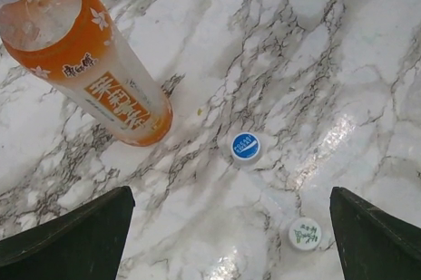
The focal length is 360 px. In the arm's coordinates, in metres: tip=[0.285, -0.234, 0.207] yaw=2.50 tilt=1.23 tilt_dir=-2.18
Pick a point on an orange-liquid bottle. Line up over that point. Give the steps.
Orange-liquid bottle: at (89, 65)
Spot straight below the gripper: (261, 242)
Gap right in the image ≈ -0.096 m
Gap up in the image ≈ 0.095 m
Image right, in the arm's axes = (cos(yaw), sin(yaw)) = (cos(2.50), sin(2.50)) = (-0.801, 0.598)
Image up, in the arm's axes = (-sin(yaw), cos(yaw)) = (-0.598, -0.801)
Move = gap right × image right + gap up × image up = -0.096 × (-0.801, 0.598) + 0.095 × (-0.598, -0.801) = (0.020, -0.134) m
Target = tip + move = (0.285, -0.234) + (0.020, -0.134) = (0.305, -0.368) m
Length of the move = √(0.020² + (-0.134)²) = 0.135 m
Already lined up (within 0.02 m)? 0.135 ≥ 0.02, so no
